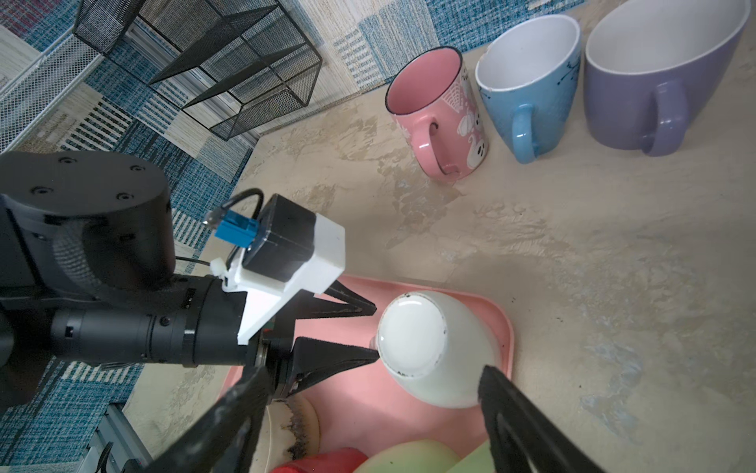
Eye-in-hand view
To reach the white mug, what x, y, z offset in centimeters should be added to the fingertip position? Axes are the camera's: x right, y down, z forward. (4.0, 1.6, 7.0)
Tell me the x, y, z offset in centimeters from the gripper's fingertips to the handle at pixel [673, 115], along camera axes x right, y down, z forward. (20.5, -12.5, 8.6)
